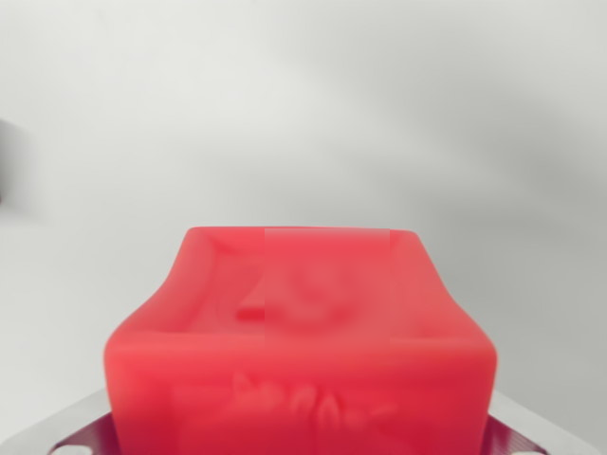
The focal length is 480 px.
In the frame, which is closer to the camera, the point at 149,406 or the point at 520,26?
the point at 149,406

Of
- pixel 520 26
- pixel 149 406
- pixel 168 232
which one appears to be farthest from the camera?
pixel 168 232

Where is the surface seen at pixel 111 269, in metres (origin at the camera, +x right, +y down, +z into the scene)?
(-0.124, 0.025, 0.300)

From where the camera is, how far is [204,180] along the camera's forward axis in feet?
0.932

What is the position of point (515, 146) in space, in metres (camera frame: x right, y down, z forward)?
(0.118, -0.048, 0.279)

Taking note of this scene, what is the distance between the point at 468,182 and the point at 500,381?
0.456 ft

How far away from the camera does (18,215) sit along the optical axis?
0.290m

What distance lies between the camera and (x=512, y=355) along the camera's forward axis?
12.48 inches

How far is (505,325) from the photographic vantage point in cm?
31.1

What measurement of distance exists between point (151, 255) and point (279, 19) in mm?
157

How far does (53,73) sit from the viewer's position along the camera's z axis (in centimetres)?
26.7

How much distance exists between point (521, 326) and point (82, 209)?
0.282 m

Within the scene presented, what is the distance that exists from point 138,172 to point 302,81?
108mm

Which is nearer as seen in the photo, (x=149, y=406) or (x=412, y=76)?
(x=149, y=406)

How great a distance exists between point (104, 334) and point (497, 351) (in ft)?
0.838

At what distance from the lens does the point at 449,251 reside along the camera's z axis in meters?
0.297

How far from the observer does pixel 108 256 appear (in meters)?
0.297

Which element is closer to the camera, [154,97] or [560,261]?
[154,97]

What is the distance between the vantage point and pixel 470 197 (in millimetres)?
287

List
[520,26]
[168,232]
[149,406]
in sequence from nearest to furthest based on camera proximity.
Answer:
1. [149,406]
2. [520,26]
3. [168,232]

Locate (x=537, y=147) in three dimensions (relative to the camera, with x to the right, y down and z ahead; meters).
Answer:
(0.130, -0.047, 0.279)

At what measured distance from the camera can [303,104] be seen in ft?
0.893

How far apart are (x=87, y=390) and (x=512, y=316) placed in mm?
284
